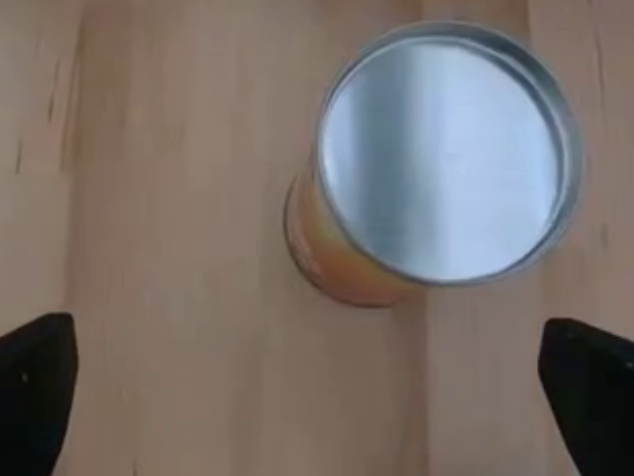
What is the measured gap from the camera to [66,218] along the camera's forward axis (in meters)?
0.246

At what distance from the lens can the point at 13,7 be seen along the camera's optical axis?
0.843 ft

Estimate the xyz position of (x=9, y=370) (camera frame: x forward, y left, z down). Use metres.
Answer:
(0.079, 0.038, 0.016)

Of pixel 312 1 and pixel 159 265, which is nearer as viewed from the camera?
pixel 159 265

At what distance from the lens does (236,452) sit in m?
0.241

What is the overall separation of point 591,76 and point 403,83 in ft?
0.489

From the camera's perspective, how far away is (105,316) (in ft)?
0.795

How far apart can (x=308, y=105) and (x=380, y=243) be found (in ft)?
0.390

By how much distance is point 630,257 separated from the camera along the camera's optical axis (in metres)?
0.274

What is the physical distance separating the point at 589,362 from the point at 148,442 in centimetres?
18.1

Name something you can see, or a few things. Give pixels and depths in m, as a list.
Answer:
- silver-topped can (444, 161): 0.168 m

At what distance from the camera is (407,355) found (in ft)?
0.838

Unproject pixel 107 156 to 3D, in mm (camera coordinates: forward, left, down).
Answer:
(252, 82, -31)

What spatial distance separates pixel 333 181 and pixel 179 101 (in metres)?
0.119

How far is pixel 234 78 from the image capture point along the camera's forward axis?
0.264 metres

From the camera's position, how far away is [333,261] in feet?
0.658

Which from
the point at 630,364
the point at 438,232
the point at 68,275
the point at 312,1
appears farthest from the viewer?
the point at 312,1

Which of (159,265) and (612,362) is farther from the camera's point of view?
(159,265)
